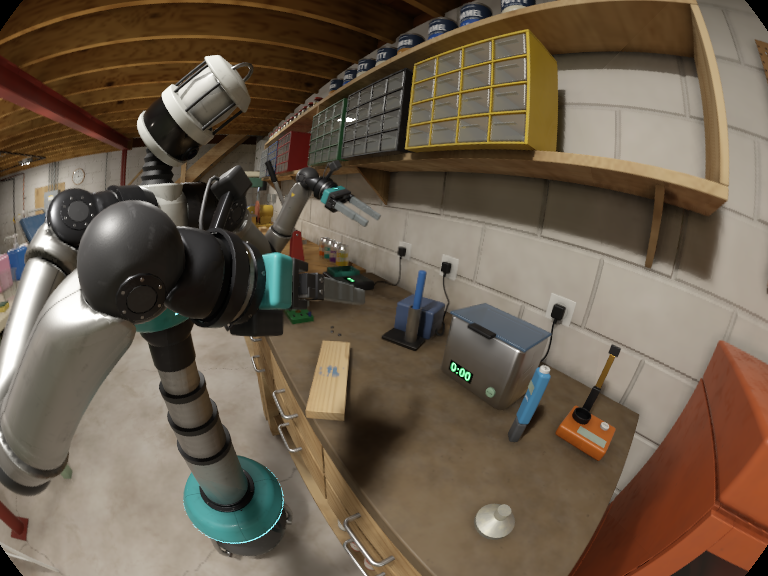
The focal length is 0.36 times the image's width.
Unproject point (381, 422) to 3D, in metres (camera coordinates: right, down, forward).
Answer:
(-0.005, 0.247, 0.471)

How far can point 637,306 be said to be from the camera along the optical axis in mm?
483

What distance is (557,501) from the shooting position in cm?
28.8

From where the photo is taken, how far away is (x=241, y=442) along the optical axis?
1.222m

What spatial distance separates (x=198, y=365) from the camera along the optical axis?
5.760ft

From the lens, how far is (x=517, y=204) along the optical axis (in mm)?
751

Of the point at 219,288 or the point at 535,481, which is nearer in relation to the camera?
the point at 219,288

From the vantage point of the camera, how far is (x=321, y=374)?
55.9 centimetres

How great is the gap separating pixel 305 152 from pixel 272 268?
195.9cm

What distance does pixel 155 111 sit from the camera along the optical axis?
10.50 inches

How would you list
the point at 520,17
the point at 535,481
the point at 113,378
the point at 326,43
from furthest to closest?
the point at 113,378 > the point at 326,43 > the point at 520,17 > the point at 535,481

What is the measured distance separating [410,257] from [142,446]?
1.783 m

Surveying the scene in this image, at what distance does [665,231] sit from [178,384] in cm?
113.7

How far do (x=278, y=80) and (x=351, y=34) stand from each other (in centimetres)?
78.9

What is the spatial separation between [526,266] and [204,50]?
2.162 metres

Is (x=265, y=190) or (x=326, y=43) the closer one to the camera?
(x=326, y=43)

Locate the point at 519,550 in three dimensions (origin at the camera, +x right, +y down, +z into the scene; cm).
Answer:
(18.1, 35.0, 22.1)

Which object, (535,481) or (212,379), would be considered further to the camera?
(212,379)

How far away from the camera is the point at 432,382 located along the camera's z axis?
1.982ft

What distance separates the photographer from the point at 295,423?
0.624 metres

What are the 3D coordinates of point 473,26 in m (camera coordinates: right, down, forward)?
(0.251, -0.733, 0.506)

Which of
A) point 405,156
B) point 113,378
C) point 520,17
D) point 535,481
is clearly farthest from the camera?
point 113,378

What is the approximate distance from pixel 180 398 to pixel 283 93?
263.8cm
